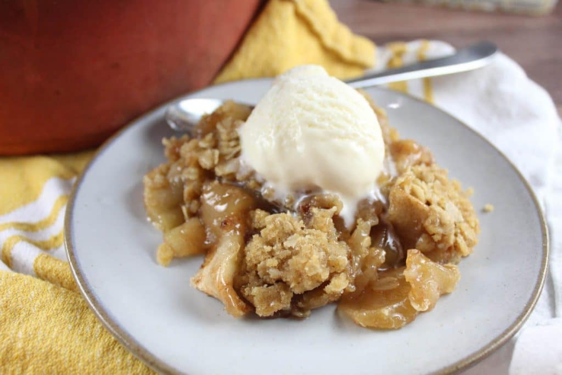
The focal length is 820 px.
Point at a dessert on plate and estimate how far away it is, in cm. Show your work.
Position in the image: (312, 207)
Opposite edges: (147, 173), (473, 245)
Apparent span = √((473 - 147)² + (245 - 173)²) = 334 px
Real span ≈ 13.6 cm
Depth = focal length · real span / apparent span = 820 · 13.6 / 334 = 33.4 cm
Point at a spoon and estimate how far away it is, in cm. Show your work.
Position in the image: (415, 71)
Opposite edges: (166, 118), (496, 52)
Apparent span = √((496 - 166)² + (118 - 52)²) = 337 px
Real span ≈ 18.4 cm
Depth = focal length · real span / apparent span = 820 · 18.4 / 337 = 44.8 cm
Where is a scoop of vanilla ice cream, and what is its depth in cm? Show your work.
Position in the image: (314, 137)
Opposite edges: (258, 102), (377, 175)
Apparent span = √((377 - 258)² + (175 - 102)²) = 140 px
Real span ≈ 5.8 cm
Depth = focal length · real span / apparent span = 820 · 5.8 / 140 = 34.0 cm
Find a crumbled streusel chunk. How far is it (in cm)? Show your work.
Position in the image: (294, 256)
Opposite edges: (247, 272), (344, 242)
Apparent span = √((344 - 247)² + (272 - 242)²) = 102 px
Real span ≈ 3.8 cm
Depth = focal length · real span / apparent span = 820 · 3.8 / 102 = 30.5 cm
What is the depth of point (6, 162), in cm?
39.5
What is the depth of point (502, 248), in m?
0.339
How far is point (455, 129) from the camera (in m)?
0.403
